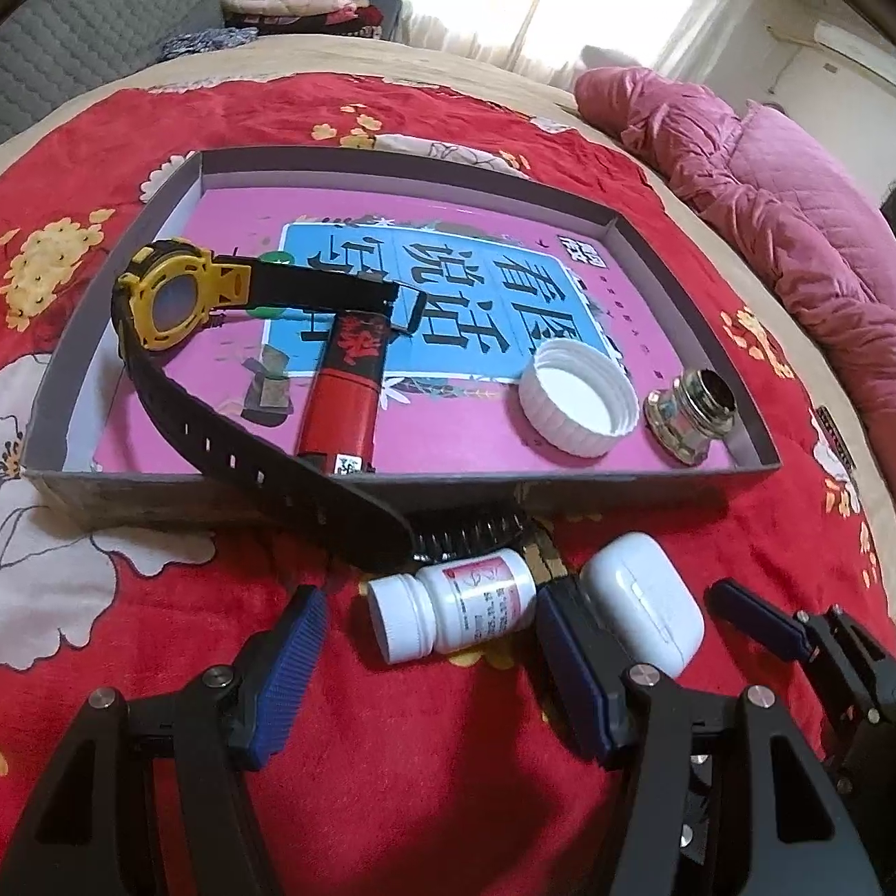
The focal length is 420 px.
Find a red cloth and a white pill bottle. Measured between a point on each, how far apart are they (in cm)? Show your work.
Red cloth: pixel (429, 776), depth ≈ 9.9 cm
White pill bottle: pixel (456, 604), depth ≈ 11.1 cm
Difference in the image plane ≈ 5.1 cm
Depth difference = 11.1 - 9.9 = 1.2 cm
Straight-line distance = sqrt(difference in the image plane^2 + depth difference^2) = sqrt(5.1^2 + 1.2^2) = 5.2 cm
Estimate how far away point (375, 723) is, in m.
0.104
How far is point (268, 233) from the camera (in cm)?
17.9
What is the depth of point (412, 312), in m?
0.170
